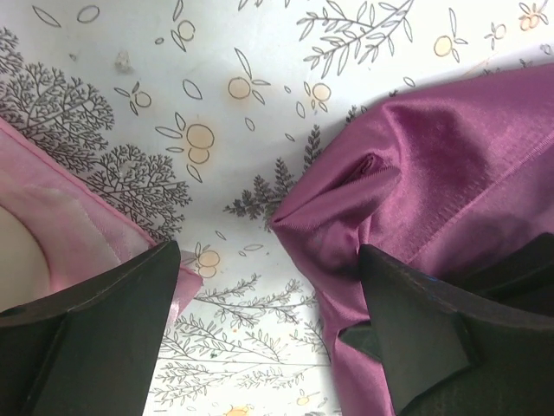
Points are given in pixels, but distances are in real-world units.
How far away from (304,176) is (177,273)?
0.231 ft

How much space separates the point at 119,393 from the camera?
0.094m

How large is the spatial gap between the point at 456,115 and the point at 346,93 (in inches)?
1.87

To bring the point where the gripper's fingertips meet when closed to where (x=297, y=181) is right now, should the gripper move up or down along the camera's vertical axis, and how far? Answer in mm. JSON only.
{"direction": "up", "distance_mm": 31}

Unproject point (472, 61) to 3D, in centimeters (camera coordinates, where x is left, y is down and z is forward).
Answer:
(-8.9, -6.6, 14.8)

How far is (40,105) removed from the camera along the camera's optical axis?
4.54 inches

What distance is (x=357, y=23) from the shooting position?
12.9cm

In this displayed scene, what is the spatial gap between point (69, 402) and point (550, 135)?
185 mm

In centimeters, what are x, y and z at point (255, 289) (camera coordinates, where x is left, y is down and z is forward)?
(0.8, 4.1, 18.0)

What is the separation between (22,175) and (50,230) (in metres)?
0.025

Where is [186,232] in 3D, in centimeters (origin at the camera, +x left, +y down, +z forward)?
(3.8, 1.0, 15.4)

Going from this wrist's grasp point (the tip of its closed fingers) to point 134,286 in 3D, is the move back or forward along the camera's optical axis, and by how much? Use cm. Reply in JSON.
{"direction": "back", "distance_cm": 4.5}

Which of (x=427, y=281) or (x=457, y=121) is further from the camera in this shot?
(x=457, y=121)

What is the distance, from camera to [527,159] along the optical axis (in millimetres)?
142

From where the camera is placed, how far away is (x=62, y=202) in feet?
0.392

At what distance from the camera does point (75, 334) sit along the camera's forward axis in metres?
0.073

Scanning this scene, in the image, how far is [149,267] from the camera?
0.116 m

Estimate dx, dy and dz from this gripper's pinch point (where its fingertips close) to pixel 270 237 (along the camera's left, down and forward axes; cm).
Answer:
(-0.1, -0.5, 1.7)

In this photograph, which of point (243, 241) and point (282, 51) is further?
point (243, 241)

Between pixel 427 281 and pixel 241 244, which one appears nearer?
pixel 427 281

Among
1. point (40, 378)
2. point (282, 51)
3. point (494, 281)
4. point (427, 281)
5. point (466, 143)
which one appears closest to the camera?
point (40, 378)

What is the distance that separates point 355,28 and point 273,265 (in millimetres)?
113

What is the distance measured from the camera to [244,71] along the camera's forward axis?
12.7cm

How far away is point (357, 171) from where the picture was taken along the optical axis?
0.470 ft

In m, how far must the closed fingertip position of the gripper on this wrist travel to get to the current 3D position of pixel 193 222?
0.036

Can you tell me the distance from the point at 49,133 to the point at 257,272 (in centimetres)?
10.9

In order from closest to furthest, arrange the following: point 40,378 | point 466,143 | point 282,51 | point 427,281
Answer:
point 40,378 < point 427,281 < point 282,51 < point 466,143
